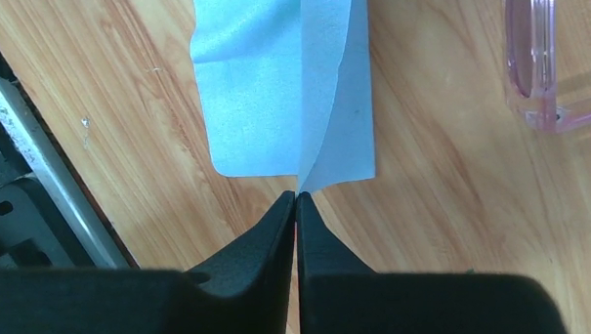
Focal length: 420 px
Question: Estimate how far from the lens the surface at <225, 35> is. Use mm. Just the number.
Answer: 174

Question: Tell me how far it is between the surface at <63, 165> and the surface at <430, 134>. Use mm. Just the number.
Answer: 183

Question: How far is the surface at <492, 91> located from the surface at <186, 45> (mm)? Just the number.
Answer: 129

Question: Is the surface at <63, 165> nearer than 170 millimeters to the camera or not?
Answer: no

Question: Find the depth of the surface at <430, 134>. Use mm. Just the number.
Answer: 175

